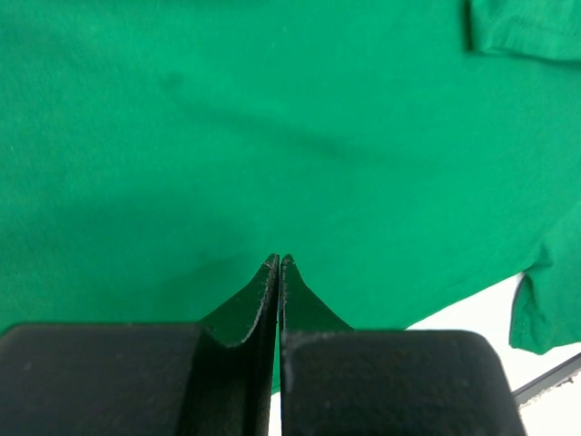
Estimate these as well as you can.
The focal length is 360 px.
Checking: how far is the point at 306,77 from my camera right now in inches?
7.1 in
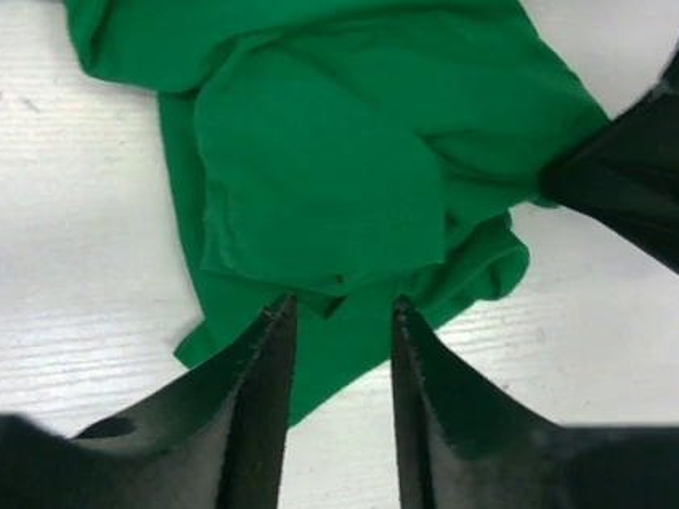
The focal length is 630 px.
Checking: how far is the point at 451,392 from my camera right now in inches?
3.6 in
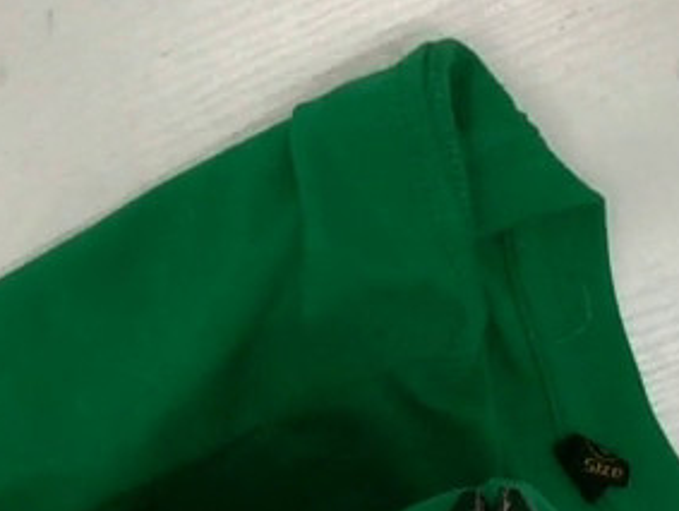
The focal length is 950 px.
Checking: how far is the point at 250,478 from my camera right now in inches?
9.3 in
